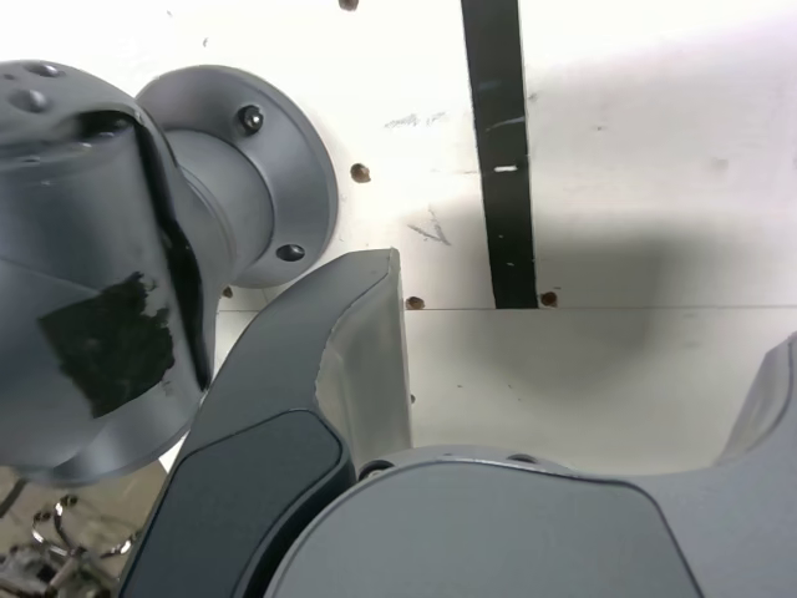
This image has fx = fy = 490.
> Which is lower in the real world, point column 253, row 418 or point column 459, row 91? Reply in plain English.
Point column 459, row 91 is lower.
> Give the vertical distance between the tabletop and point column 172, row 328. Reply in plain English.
Its height is 9.8 cm.
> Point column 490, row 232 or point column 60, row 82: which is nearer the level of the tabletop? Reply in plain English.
Point column 490, row 232 is lower.
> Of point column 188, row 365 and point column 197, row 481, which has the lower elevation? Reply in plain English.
Point column 188, row 365 is lower.
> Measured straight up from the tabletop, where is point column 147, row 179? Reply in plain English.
Its height is 8.7 cm.
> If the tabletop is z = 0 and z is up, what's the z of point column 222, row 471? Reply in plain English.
It's 16.3 cm up.
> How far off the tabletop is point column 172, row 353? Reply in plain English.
Its height is 10.1 cm.
